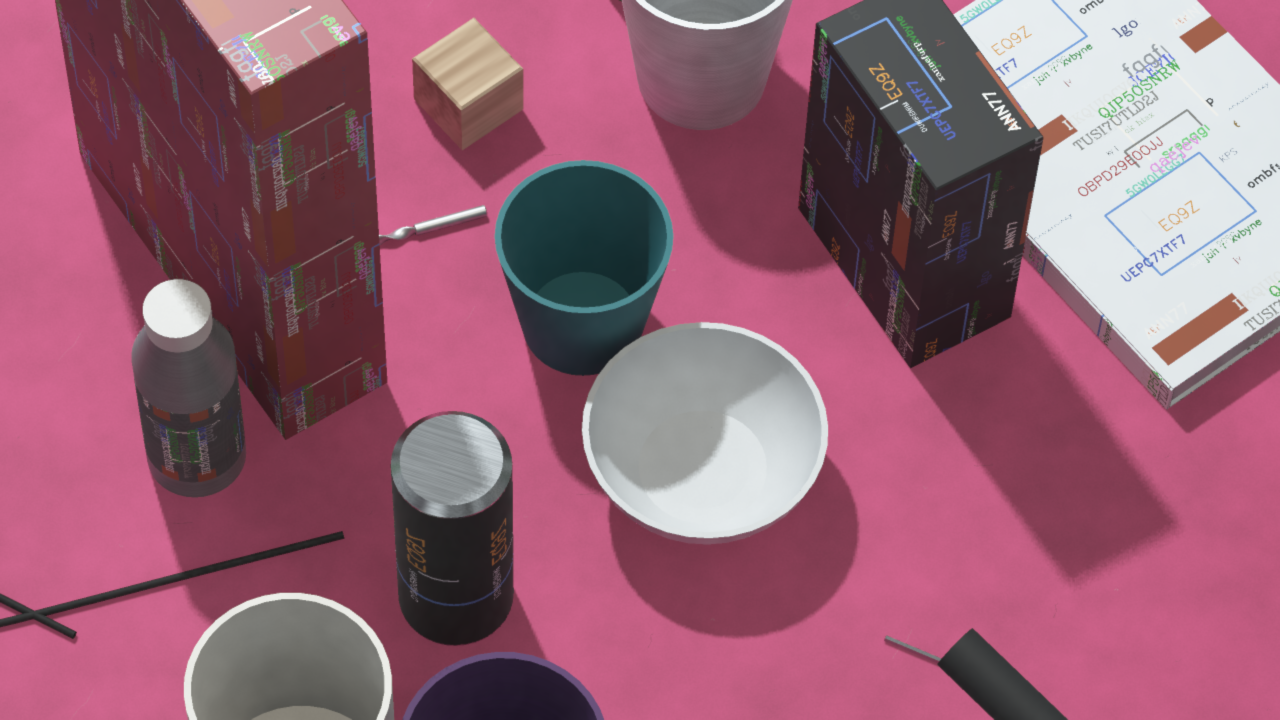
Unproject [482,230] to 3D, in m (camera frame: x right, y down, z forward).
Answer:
(-0.076, -0.063, 2.189)

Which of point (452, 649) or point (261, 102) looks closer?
point (261, 102)

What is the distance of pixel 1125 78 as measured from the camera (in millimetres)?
2216

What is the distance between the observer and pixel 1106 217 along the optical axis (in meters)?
2.176

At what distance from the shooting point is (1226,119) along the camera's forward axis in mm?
2205

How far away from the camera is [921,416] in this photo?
2.143 metres

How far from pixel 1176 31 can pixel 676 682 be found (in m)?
0.427

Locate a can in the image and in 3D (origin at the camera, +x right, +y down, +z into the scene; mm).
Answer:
[453, 527], at (-81, 73, 1972)

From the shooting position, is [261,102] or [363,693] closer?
[261,102]

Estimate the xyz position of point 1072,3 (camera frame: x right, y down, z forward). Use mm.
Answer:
(213, -176, 2237)

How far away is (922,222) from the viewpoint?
6.723 feet

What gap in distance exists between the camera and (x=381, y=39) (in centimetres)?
224.2

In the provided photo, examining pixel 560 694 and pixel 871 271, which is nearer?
pixel 560 694

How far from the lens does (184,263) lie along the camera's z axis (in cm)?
212.7

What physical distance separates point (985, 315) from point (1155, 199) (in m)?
0.106

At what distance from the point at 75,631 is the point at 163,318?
165 mm

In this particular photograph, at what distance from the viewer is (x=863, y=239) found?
2.132m

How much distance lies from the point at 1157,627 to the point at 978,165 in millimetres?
238
